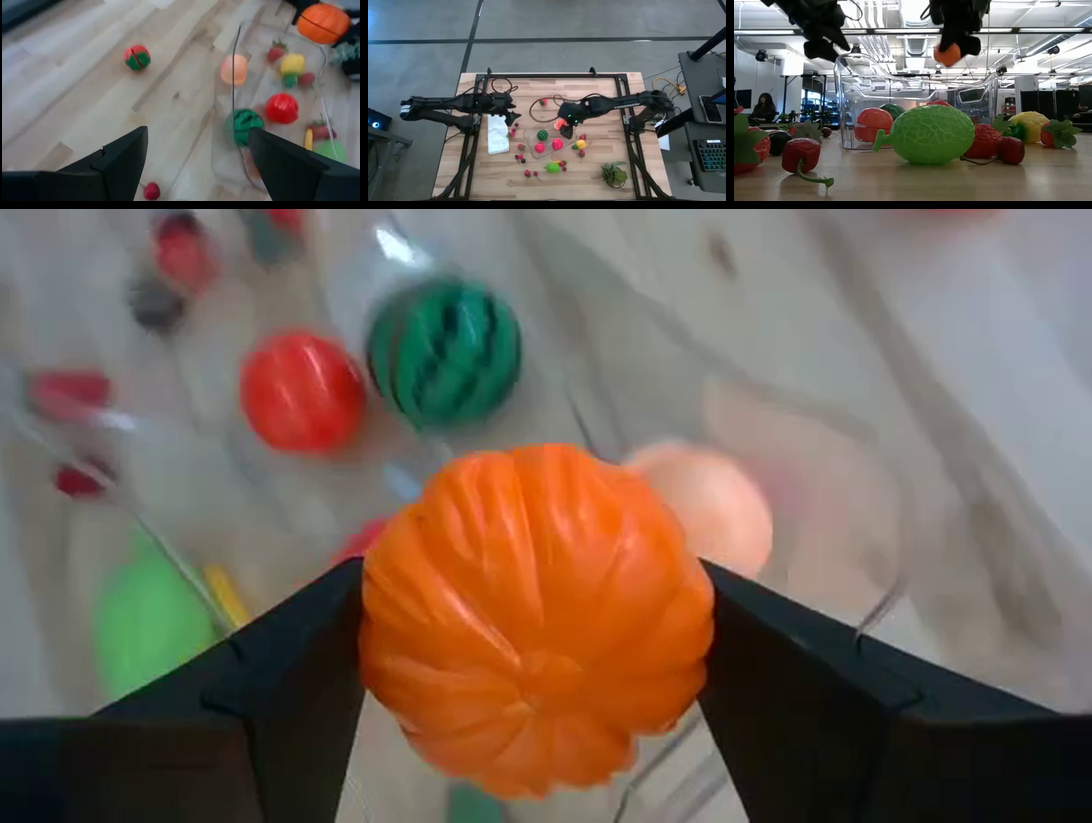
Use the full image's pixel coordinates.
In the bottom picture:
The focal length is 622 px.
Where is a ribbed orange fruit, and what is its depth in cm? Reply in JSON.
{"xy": [538, 612], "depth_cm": 7.9}
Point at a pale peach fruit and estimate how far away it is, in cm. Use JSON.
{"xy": [711, 516], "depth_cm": 20.8}
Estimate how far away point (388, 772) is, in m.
0.268
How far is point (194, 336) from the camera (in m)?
0.323
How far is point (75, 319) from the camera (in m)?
0.344
